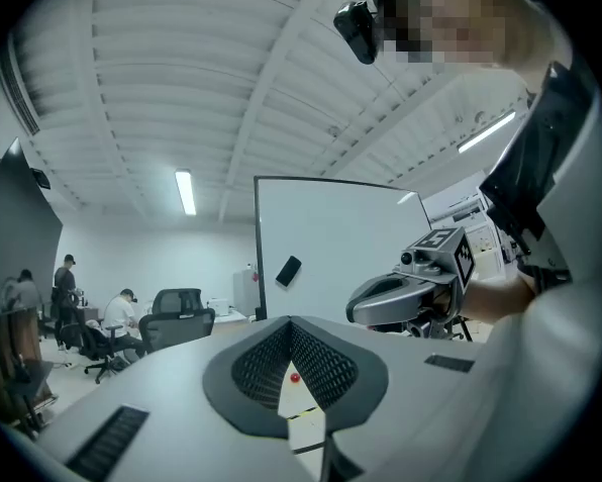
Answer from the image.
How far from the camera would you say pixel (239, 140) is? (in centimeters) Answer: Roughly 149 centimeters
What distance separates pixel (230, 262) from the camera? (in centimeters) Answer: Roughly 317 centimeters
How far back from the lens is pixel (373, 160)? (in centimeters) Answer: Roughly 238 centimeters
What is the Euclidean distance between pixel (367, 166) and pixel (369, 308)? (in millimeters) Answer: Roughly 2995 millimeters
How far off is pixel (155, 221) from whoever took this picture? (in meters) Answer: Roughly 2.45 meters
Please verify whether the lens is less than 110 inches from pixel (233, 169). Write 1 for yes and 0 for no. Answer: 1
